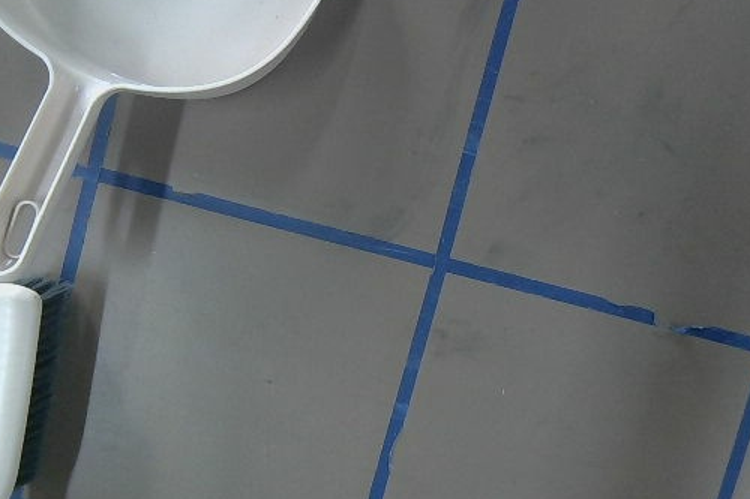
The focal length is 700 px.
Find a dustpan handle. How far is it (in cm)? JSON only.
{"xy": [60, 128], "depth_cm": 40.5}
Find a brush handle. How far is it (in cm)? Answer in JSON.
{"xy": [11, 307], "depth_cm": 42.3}
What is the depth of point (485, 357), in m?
0.486
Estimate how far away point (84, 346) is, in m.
0.483
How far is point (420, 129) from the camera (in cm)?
47.6
